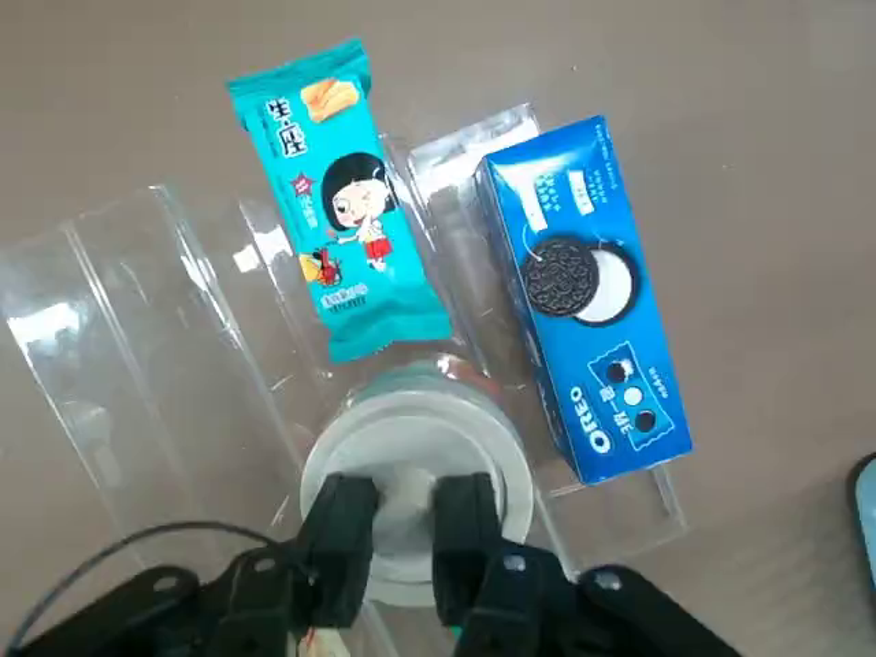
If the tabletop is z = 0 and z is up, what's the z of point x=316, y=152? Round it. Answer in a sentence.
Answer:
Point x=316, y=152 is 0.12m above the tabletop.
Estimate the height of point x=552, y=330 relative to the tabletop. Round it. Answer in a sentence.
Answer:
Point x=552, y=330 is 0.08m above the tabletop.
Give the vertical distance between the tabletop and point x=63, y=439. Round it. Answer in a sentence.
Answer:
Point x=63, y=439 is 0.00m above the tabletop.
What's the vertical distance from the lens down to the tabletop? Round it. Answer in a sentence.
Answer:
The camera is 0.34m above the tabletop.
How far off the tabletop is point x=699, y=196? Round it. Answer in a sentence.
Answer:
Point x=699, y=196 is 0.00m above the tabletop.
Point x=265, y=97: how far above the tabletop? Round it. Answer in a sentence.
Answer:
Measured up from the tabletop, point x=265, y=97 is at 0.12m.
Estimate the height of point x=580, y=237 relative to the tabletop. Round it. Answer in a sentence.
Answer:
Relative to the tabletop, the height of point x=580, y=237 is 0.08m.
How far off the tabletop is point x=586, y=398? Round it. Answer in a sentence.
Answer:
Point x=586, y=398 is 0.08m above the tabletop.
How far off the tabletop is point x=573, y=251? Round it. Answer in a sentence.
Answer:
Relative to the tabletop, the height of point x=573, y=251 is 0.08m.
